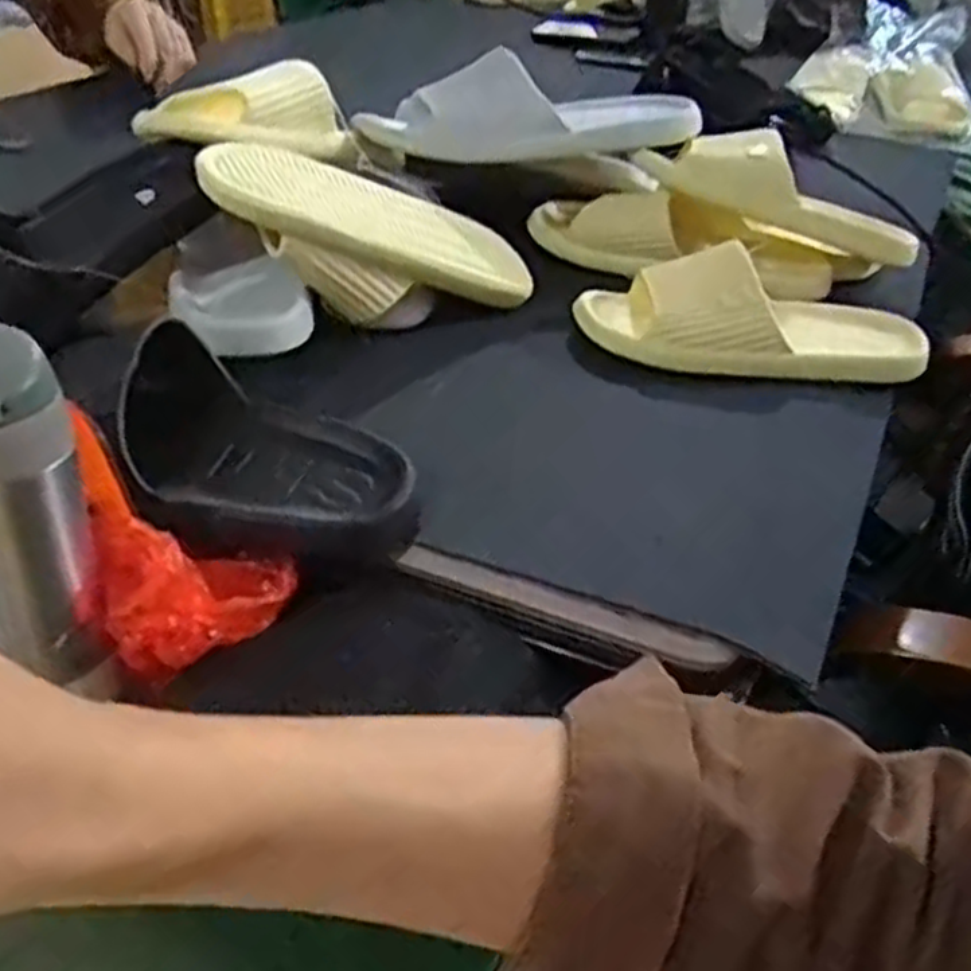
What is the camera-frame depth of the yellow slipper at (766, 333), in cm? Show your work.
Edges: (571, 306), (920, 327)
Physical span across the line of sight ≈ 24.7 cm
Span in the image = sqrt((920 - 571)^2 + (327 - 306)^2) = 350 px
Focal length ≈ 990 px
Depth = focal length * physical span / span in the image = 990 * 24.7 / 350 = 69.9 cm
